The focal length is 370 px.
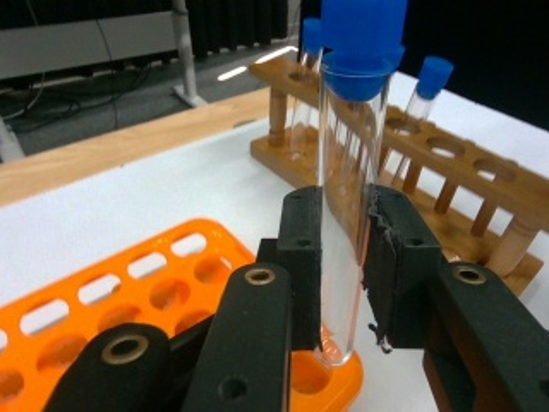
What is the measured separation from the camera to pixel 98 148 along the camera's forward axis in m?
0.39

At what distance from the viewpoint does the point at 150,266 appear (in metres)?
0.25

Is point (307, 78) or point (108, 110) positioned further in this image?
point (108, 110)

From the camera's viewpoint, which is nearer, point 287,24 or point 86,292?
point 86,292

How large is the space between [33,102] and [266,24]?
1410 mm

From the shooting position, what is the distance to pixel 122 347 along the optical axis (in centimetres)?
6.3

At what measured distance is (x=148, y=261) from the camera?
9.87 inches

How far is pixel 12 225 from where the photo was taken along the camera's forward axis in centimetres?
27.4

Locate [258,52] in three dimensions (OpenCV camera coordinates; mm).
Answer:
(-100, -988, 2412)

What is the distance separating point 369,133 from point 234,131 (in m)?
0.33

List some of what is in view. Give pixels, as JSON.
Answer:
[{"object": "clear test tube", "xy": [347, 155]}, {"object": "orange rack", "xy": [115, 290]}]

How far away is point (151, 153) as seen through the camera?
38.6 cm

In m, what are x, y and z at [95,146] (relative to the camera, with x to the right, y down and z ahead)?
(-0.180, -0.060, 0.393)

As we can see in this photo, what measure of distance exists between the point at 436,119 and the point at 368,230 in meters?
0.39

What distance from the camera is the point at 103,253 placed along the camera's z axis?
256 mm

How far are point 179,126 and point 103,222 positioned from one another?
0.601 ft

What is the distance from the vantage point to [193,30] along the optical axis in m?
2.15

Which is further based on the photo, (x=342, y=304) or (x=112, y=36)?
(x=112, y=36)
